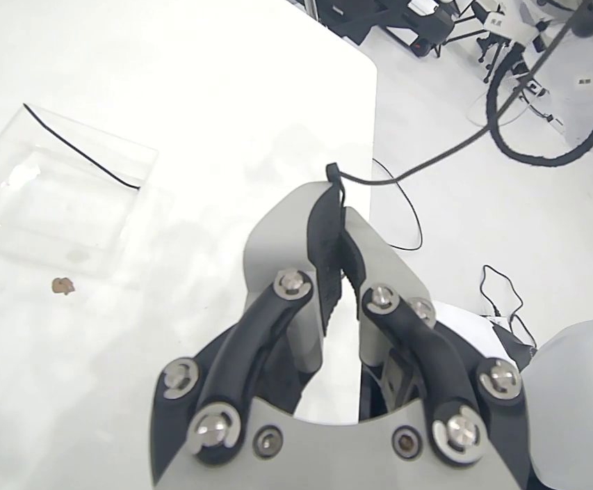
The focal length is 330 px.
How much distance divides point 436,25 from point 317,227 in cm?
255.9

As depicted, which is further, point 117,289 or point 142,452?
point 117,289

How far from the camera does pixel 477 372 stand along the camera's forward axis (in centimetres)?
7.2

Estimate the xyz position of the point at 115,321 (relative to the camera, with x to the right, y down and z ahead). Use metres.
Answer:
(-0.123, 0.052, 0.244)

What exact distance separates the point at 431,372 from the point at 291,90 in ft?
1.46

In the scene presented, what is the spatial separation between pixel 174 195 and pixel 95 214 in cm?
6.2

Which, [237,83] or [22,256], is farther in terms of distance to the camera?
[237,83]

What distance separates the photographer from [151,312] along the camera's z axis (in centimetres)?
25.5

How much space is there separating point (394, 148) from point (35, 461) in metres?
1.85

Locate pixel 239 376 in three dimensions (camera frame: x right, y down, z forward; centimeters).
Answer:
(-1.2, 2.7, 7.4)

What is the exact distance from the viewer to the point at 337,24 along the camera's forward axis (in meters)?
1.01

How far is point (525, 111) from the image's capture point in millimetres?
2988

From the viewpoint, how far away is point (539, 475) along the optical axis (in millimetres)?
349

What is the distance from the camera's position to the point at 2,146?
0.26 metres

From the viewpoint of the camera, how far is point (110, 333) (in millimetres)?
240

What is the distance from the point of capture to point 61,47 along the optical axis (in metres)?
0.31

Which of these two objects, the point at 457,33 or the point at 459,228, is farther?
the point at 457,33

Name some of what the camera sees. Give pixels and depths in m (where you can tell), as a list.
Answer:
- clear plastic box [53,188]
- small brown scrap [64,285]: 0.241 m
